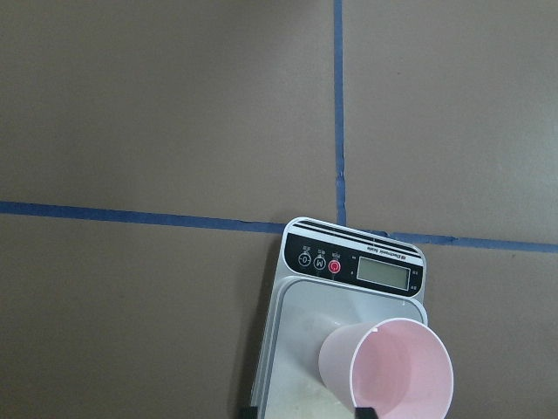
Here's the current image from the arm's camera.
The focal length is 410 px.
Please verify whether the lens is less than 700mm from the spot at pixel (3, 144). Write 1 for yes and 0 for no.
1
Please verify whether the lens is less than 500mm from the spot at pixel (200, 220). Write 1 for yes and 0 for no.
1
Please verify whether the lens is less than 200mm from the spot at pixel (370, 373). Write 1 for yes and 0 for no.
0
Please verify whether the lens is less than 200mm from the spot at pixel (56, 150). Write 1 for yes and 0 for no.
0
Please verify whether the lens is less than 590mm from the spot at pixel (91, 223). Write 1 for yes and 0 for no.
1
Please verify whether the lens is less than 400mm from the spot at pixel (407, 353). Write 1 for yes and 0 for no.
1
